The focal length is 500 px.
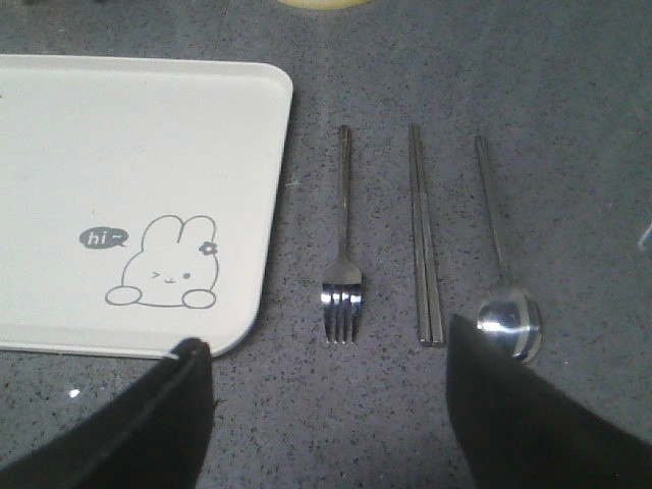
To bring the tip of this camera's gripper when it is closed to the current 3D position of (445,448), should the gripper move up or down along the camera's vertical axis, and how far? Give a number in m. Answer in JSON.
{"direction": "down", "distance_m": 0.078}

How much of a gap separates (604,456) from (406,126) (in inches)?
13.97

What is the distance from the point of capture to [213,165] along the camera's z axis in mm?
376

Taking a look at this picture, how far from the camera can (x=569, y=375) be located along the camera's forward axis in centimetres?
27.9

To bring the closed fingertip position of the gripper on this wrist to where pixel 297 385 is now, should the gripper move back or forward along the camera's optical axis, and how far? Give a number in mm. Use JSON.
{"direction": "forward", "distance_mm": 160}

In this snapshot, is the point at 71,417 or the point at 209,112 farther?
the point at 209,112

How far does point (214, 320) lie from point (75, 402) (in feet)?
0.274

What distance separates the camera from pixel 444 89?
1.405 ft

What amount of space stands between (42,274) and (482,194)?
0.299 m

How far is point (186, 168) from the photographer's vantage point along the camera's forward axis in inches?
14.74

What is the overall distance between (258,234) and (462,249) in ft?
0.444

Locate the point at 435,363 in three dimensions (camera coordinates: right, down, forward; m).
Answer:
(0.064, 0.074, 0.284)

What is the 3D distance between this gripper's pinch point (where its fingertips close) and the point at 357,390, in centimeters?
16.8

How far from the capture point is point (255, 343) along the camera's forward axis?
29.2cm

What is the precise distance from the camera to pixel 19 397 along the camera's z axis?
10.85 inches

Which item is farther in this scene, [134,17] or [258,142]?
[134,17]

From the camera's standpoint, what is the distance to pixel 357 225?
343mm

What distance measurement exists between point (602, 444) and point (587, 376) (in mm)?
240

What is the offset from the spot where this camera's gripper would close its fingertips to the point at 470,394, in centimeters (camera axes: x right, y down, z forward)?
(2.7, 0.1, -1.4)

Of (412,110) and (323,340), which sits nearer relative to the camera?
(323,340)

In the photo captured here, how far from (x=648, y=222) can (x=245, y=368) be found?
11.09 inches

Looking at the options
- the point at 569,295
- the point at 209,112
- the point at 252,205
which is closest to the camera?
the point at 569,295

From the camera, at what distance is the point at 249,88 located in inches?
16.90

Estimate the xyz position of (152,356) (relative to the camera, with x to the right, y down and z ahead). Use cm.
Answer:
(-9.5, 6.9, 28.2)

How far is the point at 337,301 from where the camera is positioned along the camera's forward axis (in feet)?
1.004

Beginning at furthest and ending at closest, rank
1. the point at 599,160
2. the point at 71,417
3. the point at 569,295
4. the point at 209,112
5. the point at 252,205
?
the point at 209,112 > the point at 599,160 > the point at 252,205 > the point at 569,295 > the point at 71,417

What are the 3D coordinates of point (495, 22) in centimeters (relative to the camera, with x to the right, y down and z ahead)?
(16.6, -20.2, 48.7)
